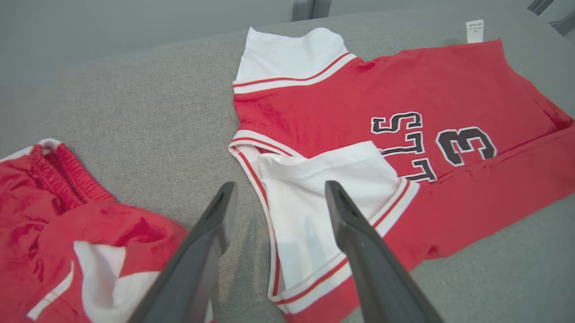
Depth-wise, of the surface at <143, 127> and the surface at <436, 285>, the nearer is the surface at <436, 285>.
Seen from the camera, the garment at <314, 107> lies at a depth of 23.2 centimetres.
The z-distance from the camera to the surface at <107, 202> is 16.0 centimetres.
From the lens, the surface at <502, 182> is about 21.7 centimetres away.
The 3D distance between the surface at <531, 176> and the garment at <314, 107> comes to 24.6 centimetres.
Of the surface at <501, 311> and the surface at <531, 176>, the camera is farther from the surface at <531, 176>.
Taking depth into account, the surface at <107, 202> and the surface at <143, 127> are 9.1 centimetres apart.
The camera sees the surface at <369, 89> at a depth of 24.9 centimetres.
